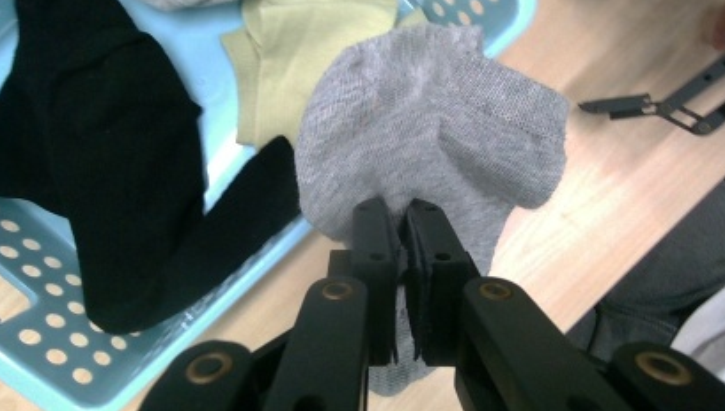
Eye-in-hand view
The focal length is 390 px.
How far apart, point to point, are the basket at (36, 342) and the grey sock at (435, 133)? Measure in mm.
210 mm
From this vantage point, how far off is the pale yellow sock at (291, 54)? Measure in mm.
234 mm
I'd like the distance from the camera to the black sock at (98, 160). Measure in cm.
22.5 cm
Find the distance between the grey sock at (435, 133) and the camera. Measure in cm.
11.6 cm
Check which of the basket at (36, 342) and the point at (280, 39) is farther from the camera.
the point at (280, 39)
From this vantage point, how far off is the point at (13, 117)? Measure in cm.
21.3 cm
